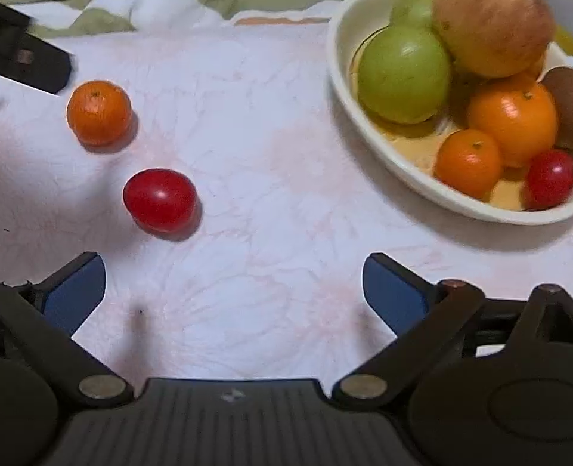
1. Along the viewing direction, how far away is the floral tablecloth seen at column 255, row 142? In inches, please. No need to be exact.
10 inches
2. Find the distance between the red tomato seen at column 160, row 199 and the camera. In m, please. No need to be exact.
0.20 metres
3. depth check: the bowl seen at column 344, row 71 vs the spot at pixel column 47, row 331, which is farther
the bowl seen at column 344, row 71
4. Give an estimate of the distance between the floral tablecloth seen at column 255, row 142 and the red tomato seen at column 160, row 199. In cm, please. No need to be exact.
7 centimetres
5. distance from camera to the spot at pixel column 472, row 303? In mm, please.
89 millimetres
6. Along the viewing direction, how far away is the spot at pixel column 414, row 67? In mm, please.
218 millimetres
